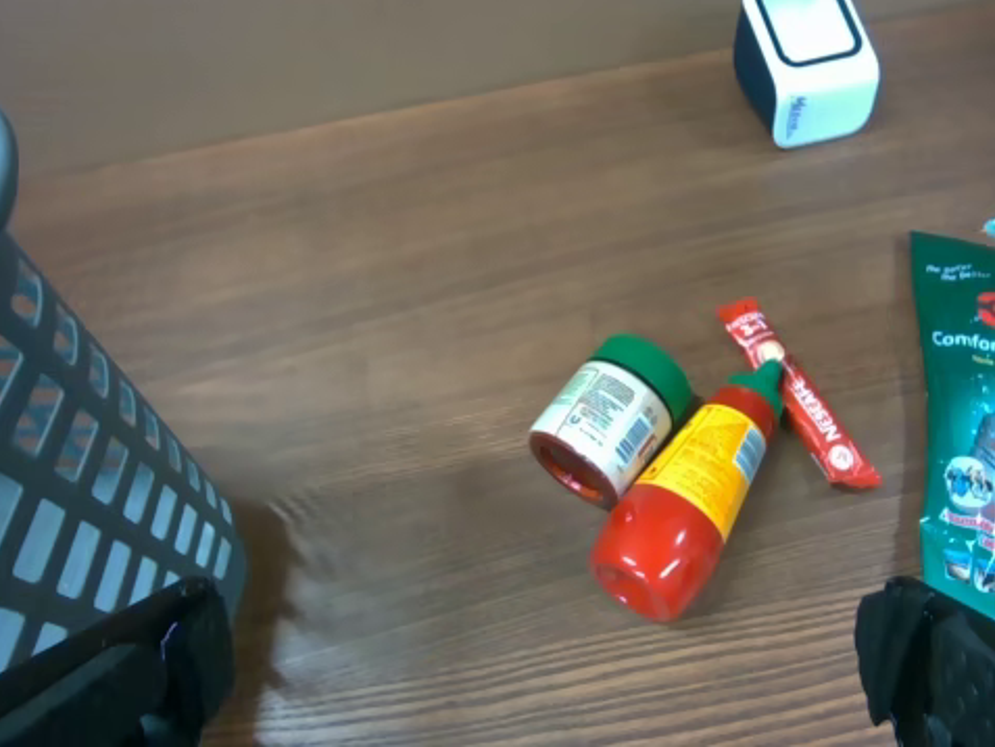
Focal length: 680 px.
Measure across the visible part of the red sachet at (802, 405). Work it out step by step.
Actual span ≈ 14.9 cm
Opposite edges: (731, 305), (860, 487)
Span in the image = √((860 - 731)² + (487 - 305)²) = 223 px
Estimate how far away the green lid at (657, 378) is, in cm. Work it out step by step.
Actual span ≈ 6.4 cm
Opposite edges: (607, 338), (690, 404)
Span in the image = √((690 - 607)² + (404 - 338)²) = 106 px
Distance from the camera = focal length × actual span / span in the image = 680 × 6.4 / 106 = 41.1 cm
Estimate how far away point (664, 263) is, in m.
0.513
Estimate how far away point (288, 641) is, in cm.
38.4
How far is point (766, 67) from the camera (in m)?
0.537
